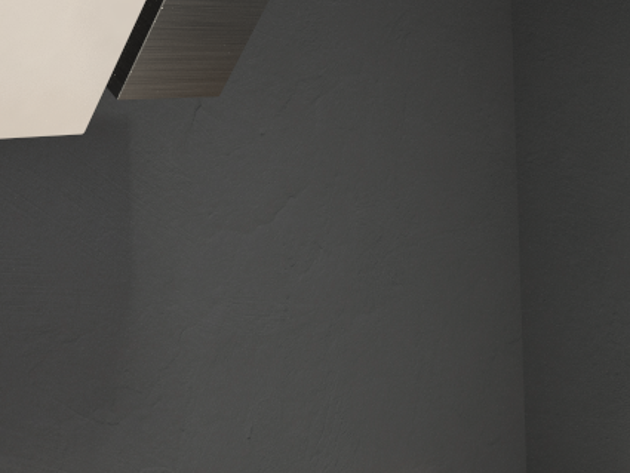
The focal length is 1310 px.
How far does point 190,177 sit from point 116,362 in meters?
0.14

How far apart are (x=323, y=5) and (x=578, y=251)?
0.34 m

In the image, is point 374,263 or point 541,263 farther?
point 541,263

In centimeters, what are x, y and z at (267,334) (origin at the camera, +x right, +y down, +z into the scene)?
(-3, 7, 96)

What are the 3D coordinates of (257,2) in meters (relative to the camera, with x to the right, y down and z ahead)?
(-0.03, -0.14, 0.76)

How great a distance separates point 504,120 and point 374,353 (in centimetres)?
26

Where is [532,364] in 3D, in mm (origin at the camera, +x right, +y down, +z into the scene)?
(198, 116, 1205)

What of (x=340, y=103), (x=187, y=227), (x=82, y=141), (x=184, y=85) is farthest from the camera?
(x=340, y=103)

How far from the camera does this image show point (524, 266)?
120 cm

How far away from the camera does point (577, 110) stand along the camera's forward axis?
3.76 ft

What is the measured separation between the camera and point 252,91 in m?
0.94

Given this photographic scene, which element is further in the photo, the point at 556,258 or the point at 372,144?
the point at 556,258

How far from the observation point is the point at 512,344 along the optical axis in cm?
120

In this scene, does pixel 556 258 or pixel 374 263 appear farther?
pixel 556 258

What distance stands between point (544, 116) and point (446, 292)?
19 centimetres

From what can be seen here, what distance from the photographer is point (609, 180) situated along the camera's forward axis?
1.13 metres

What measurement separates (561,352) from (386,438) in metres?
0.21

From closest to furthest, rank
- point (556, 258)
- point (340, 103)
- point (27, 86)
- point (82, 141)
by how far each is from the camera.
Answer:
1. point (27, 86)
2. point (82, 141)
3. point (340, 103)
4. point (556, 258)

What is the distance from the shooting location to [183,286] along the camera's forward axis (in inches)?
35.4

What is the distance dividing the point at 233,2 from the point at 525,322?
22.1 inches

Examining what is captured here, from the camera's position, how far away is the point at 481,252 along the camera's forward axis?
1.16 meters

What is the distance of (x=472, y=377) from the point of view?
3.79 feet

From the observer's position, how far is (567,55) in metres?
1.15
